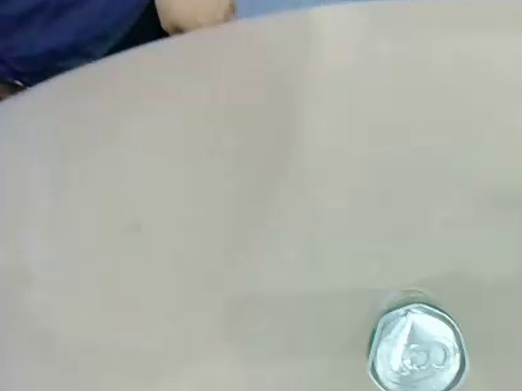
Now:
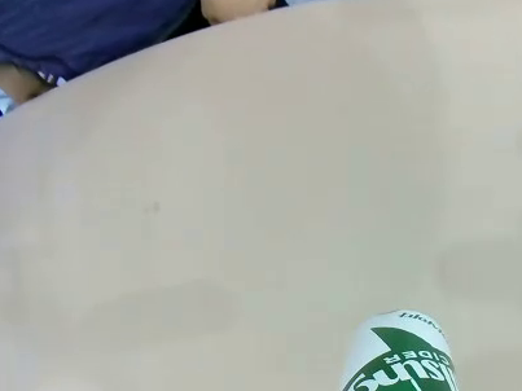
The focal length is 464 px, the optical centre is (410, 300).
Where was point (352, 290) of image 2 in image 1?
[363, 338]
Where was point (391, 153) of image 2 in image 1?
[416, 179]
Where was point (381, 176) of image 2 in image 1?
[403, 206]
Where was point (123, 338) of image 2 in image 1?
[92, 376]
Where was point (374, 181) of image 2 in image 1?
[395, 211]
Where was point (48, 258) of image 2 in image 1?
[16, 276]
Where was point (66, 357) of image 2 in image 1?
out of view
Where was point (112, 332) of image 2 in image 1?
[79, 367]
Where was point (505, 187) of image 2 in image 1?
out of view
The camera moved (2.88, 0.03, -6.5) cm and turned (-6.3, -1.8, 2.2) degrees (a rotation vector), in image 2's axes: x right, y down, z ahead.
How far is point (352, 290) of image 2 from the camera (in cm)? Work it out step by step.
Match in image 1: (363, 338)
Lens distortion: small
Corrected for the turn = (363, 338) rotated by (6.3, 1.8, -2.2) degrees = (378, 288)
Disparity in x = 378 - 352 = 26 px
Pixels from centre = 378 - 410 = -32 px
Depth = (focal length * move right - pixels from centre * move ahead) / disparity = (464 * 2.88 - (-32) * (-6.5)) / 26 = (1336.32 - 208) / 26 = 1128.32 / 26 = 43.4 cm
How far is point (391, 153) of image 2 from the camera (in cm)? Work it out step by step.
Match in image 1: (416, 179)
Lens distortion: too large to triangulate
Depth by eye ~ 41.4 cm
